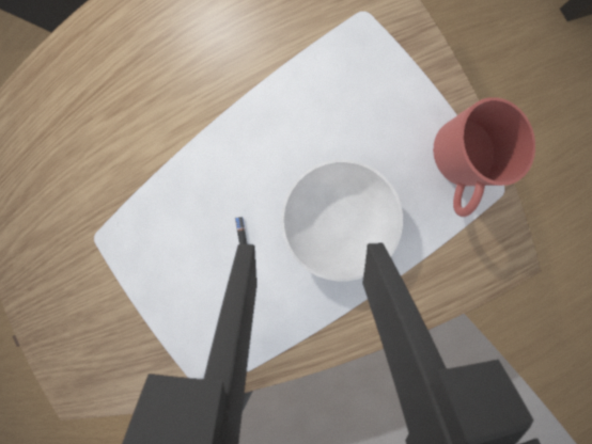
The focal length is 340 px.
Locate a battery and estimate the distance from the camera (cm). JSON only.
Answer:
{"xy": [240, 231], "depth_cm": 39.8}

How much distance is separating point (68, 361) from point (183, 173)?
0.429 meters

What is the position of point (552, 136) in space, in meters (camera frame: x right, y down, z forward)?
(0.962, -0.312, 0.966)

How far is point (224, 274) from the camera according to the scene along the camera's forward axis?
16.43 inches

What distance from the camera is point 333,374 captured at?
1.029m

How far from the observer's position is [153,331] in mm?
443

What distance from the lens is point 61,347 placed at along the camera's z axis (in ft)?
1.584

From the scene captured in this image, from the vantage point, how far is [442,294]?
1.251ft

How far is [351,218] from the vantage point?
38.4 cm

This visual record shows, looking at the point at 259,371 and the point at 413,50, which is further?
the point at 259,371

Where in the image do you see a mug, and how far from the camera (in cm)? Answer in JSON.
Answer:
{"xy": [486, 146], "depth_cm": 35.2}

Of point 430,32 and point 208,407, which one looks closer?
point 208,407

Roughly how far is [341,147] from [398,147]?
2.64 inches

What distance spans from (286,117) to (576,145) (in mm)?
1241

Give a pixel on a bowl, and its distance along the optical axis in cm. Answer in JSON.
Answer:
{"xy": [340, 218], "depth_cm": 38.6}

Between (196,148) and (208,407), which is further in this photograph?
(196,148)

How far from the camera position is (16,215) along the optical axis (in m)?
0.473

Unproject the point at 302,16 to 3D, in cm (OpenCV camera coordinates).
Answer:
(1.0, -26.3, 37.3)

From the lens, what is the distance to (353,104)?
375mm

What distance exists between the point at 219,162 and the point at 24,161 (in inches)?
15.87
